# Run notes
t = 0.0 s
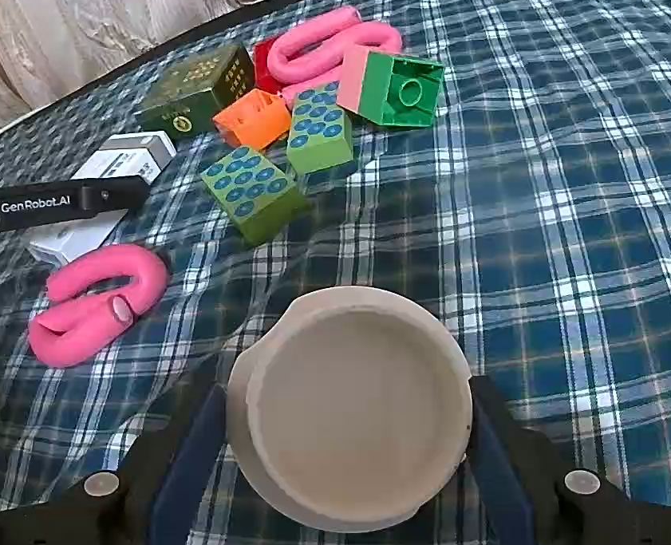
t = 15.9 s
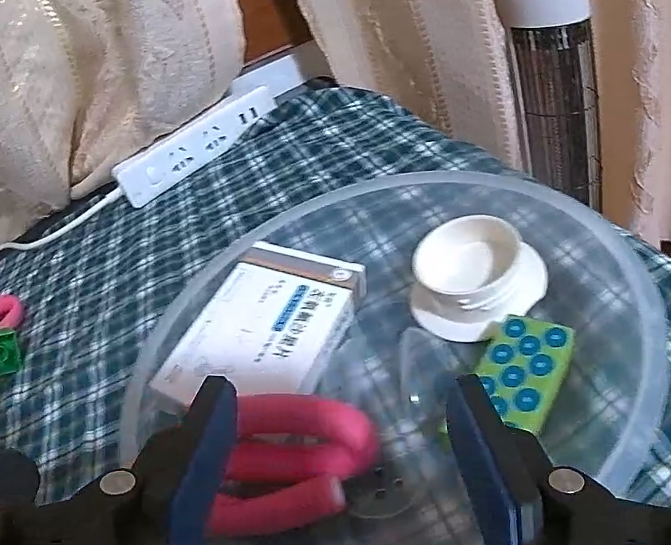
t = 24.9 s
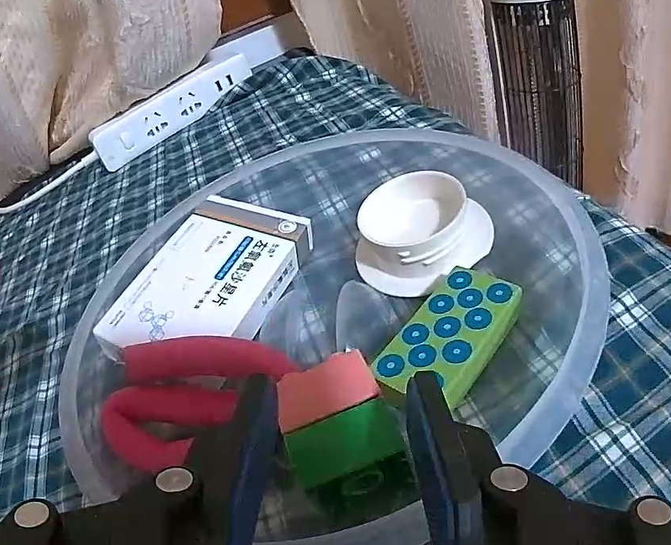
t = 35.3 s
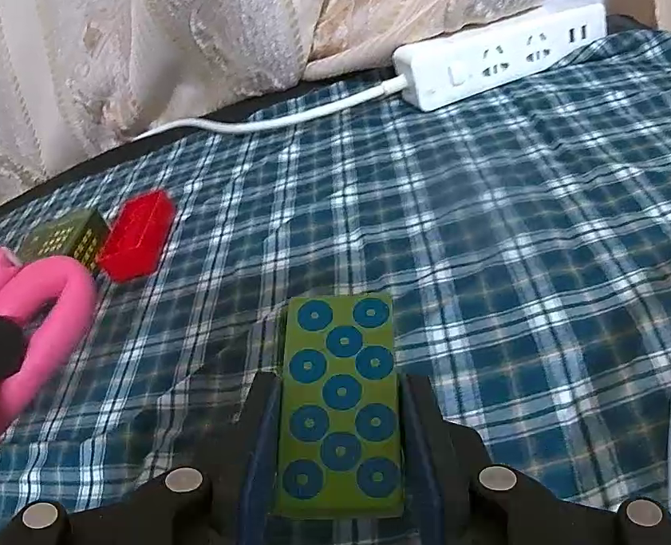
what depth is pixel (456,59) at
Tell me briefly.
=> Depth: 31.4 cm.
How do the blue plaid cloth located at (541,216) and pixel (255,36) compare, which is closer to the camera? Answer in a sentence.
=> The blue plaid cloth located at (541,216) sits closer.
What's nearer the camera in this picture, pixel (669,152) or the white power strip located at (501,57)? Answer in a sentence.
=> Pixel (669,152) is closer to the camera.
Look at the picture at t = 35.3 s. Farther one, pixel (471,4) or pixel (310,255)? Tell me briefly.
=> pixel (471,4)
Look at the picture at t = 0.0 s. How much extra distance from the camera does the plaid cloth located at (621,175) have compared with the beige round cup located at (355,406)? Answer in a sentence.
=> The plaid cloth located at (621,175) sits 5.7 cm further back.
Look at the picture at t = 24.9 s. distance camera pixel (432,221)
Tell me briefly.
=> Somewhere near 22.4 cm.
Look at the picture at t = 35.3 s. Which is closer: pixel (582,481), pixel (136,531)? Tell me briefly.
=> Closer: pixel (136,531)
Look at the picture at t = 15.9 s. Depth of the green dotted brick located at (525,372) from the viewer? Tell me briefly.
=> About 17.0 cm from the camera.
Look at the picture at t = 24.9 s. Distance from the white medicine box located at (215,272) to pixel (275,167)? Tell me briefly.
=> approx 8.2 cm
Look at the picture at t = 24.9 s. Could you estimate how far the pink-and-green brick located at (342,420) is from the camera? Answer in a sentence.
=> The pink-and-green brick located at (342,420) sits about 13.6 cm away.
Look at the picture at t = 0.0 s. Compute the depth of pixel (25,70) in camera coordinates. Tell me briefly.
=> 52.4 cm or so.
